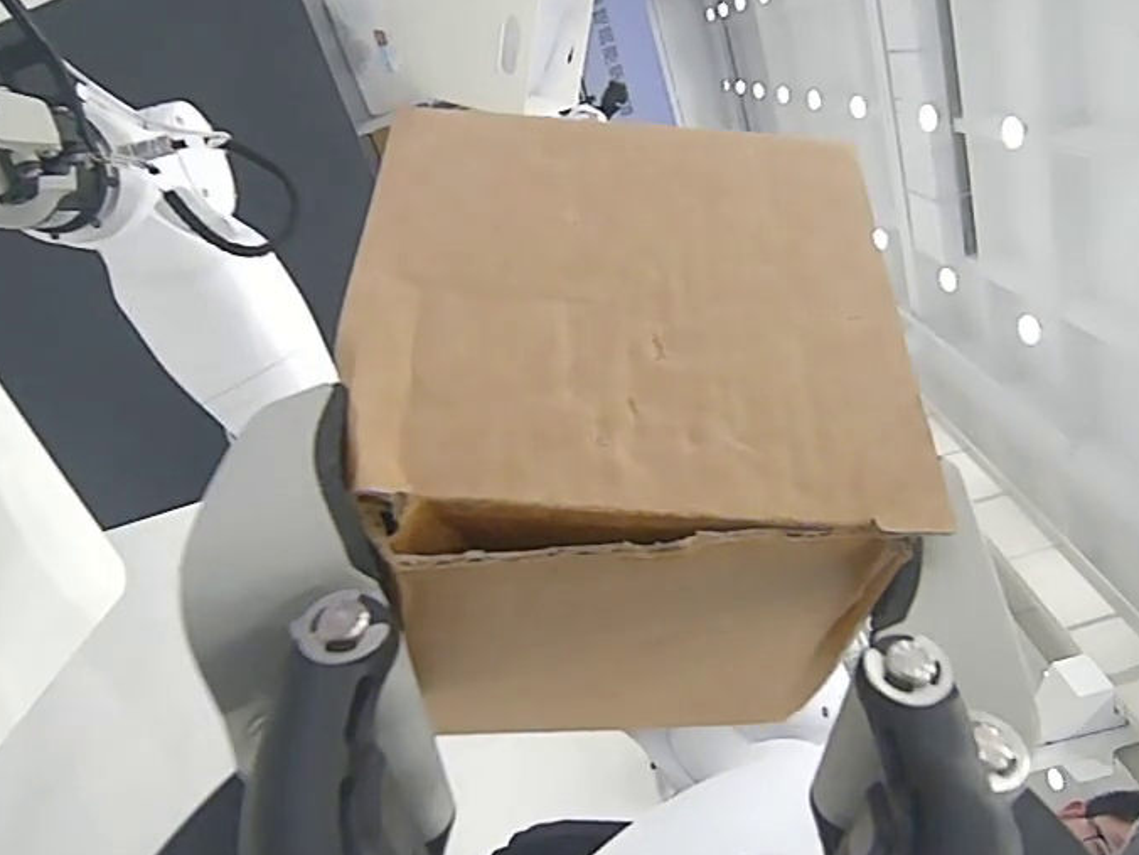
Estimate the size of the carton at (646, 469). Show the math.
Physical size: about 10.6 cm
Edge pixels: (640, 126), (651, 729)
Apparent size = sqrt((651 - 640)^2 + (729 - 126)^2) = 603 px
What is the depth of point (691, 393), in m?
0.109
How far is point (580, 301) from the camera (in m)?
0.115
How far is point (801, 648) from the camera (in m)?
0.128
